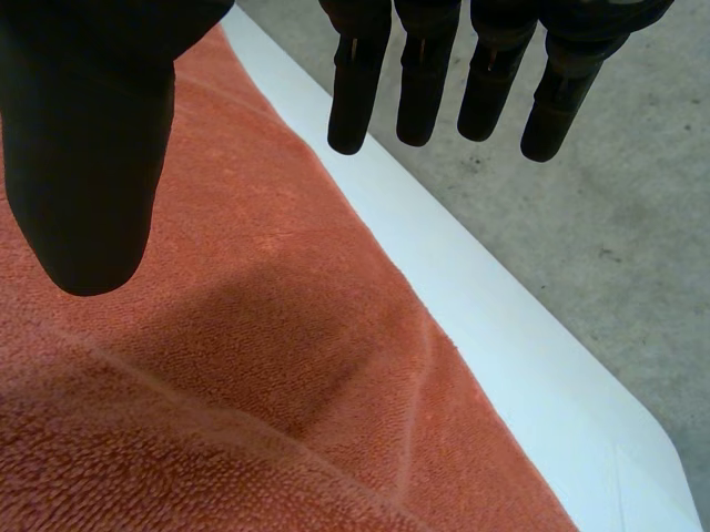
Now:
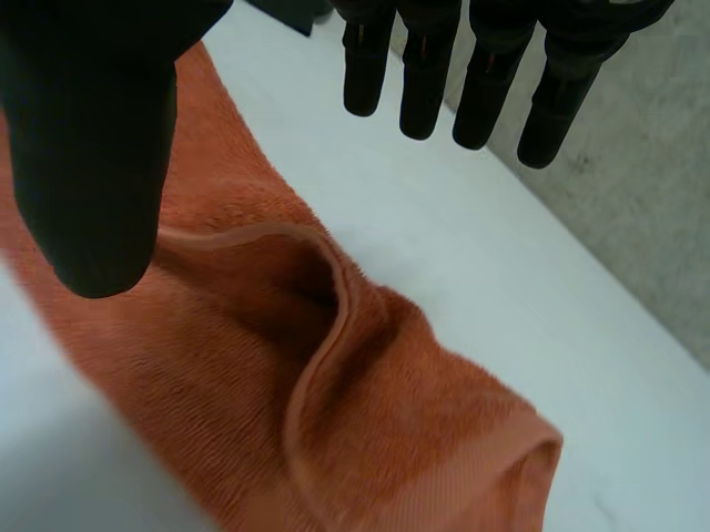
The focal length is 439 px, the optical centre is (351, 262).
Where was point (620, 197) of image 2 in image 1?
[509, 196]
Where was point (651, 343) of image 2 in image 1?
[543, 330]
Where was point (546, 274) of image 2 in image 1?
[444, 271]
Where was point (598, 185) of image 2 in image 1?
[490, 184]
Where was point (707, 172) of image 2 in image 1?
[579, 170]
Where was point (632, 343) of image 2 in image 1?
[526, 332]
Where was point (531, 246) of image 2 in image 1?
[430, 245]
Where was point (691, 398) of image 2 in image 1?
[577, 379]
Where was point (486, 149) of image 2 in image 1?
[385, 151]
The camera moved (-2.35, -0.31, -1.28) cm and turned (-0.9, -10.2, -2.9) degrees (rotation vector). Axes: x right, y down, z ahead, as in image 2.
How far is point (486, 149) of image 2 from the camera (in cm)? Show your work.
Same point in image 1: (385, 151)
Lens distortion: small
Without the rotation = (385, 151) rotated by (0.9, 10.2, 2.9) degrees = (472, 144)
Parallax in x = 472 - 486 = -14 px
Pixels from centre = 472 - 351 = 121 px
Depth = (focal length * move right - pixels from centre * move ahead) / parallax = (439 * (-2.35) - 121 * (-1.28)) / (-14) = (-1031.65 - (-154.88)) / (-14) = -876.77 / (-14) = 62.6 cm
